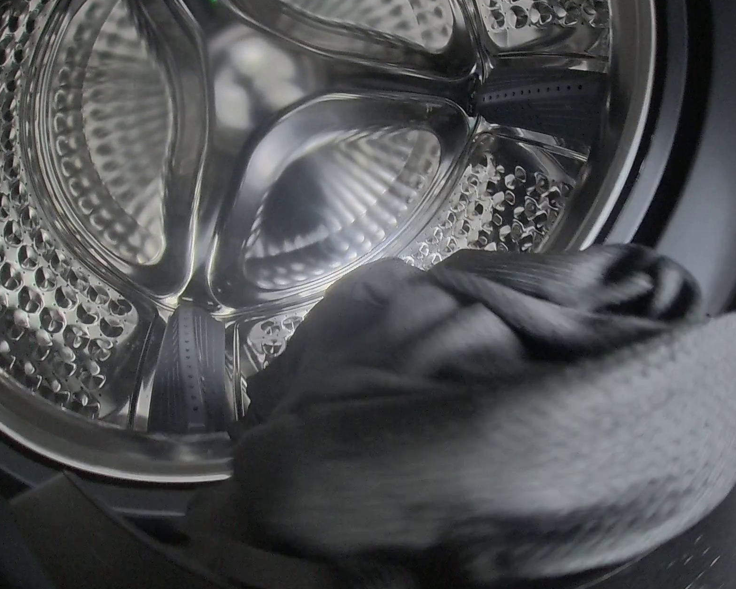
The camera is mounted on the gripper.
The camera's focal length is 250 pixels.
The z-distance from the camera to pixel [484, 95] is 186 millimetres.
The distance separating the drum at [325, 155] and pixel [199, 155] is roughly 120 millimetres.
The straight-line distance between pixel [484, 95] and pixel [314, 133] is 177 millimetres.
